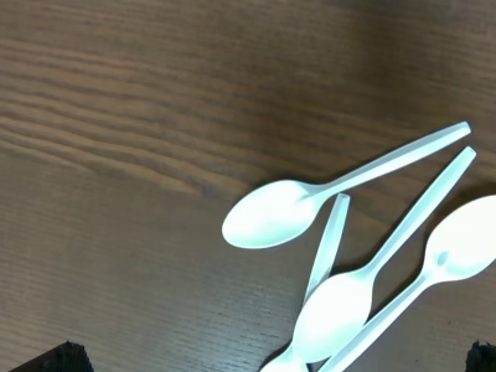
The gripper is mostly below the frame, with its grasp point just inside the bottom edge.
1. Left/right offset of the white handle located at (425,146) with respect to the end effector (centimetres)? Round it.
right 10 cm
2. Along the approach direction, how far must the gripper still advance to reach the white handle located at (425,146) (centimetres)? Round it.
18 cm
